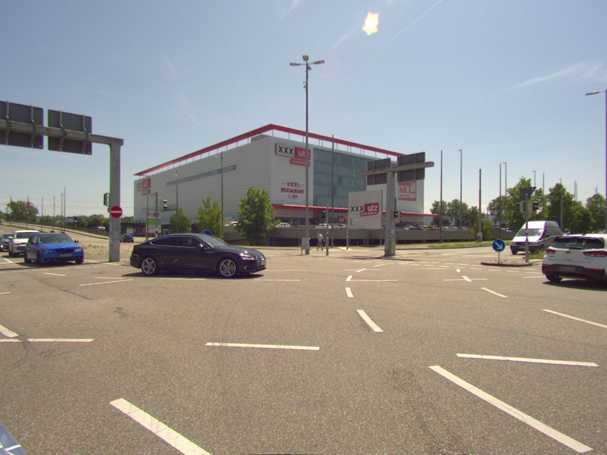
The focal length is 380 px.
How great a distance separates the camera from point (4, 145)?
603 inches

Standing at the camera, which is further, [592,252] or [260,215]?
[260,215]

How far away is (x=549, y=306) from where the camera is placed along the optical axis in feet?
25.2

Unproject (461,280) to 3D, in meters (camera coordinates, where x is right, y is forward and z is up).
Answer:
(5.02, 12.35, -1.62)

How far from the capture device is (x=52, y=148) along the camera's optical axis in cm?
1651

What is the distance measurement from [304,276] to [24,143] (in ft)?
44.5

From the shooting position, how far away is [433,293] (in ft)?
30.2

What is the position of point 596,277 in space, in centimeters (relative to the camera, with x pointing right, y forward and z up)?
(743, 1006, -124)

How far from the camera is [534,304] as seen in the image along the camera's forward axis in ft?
26.4

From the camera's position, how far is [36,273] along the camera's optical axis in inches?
528

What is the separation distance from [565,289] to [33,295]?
1335 cm

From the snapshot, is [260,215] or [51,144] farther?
[260,215]

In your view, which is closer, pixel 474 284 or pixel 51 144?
pixel 474 284

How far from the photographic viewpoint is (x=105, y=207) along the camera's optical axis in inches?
691

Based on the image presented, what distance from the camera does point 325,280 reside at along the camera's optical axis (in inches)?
464

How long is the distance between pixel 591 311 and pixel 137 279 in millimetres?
11343

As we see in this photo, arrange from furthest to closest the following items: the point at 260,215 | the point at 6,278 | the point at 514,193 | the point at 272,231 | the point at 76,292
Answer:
the point at 514,193, the point at 272,231, the point at 260,215, the point at 6,278, the point at 76,292

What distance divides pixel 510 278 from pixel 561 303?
187 inches

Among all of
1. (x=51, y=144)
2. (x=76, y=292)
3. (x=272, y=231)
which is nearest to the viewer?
(x=76, y=292)

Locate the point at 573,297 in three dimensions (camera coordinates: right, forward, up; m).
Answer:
(6.03, 8.83, -1.52)

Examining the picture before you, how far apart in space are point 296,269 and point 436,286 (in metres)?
6.90

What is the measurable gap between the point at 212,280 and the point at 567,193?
82466 mm

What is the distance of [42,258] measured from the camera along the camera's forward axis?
625 inches
